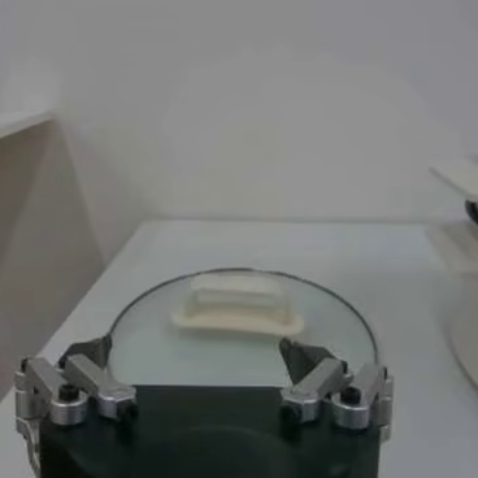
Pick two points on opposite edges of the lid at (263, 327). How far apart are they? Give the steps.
True size ≈ 28.1 cm
Edges: (115, 325), (370, 329)
Apparent size = sqrt((370 - 115)^2 + (329 - 325)^2) = 255 px
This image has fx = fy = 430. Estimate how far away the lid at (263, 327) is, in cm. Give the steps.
Distance from the camera = focal length * true size / apparent size = 430 * 28.1 / 255 = 47.4 cm
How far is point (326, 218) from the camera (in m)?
0.712
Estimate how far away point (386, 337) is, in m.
0.439
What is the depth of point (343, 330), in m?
0.454
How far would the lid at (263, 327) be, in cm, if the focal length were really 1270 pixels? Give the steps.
Distance from the camera = focal length * true size / apparent size = 1270 * 28.1 / 255 = 139.9 cm
